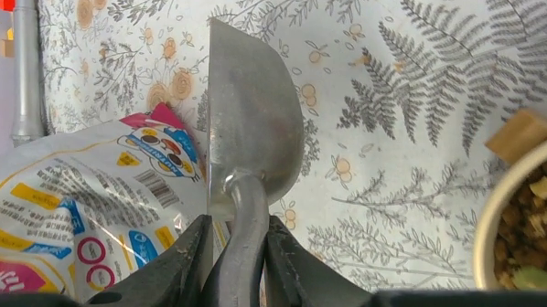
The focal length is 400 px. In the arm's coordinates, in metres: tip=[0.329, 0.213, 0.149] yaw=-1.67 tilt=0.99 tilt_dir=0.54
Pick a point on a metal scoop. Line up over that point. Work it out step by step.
Metal scoop: at (256, 119)
Going straight down, the gripper lands at: (237, 222)
Gap right in the image ≈ 0.002 m
Gap up in the image ≈ 0.038 m
Image right, in the arm's axes = (cos(yaw), sin(yaw)) = (cos(-1.67), sin(-1.67)) = (-0.099, -0.995)
Image up, in the arm's axes = (-sin(yaw), cos(yaw)) = (0.995, -0.099)
Move = gap right · image right + gap up · image up = 0.002 · (-0.099, -0.995) + 0.038 · (0.995, -0.099) = (0.038, -0.006) m
Goal = tip + move = (0.329, 0.213) + (0.038, -0.006) = (0.367, 0.207) m
Length of the move = √(0.038² + (-0.006)²) = 0.038 m
Lined up before the move (within 0.02 m)? 0.038 ≥ 0.02, so no
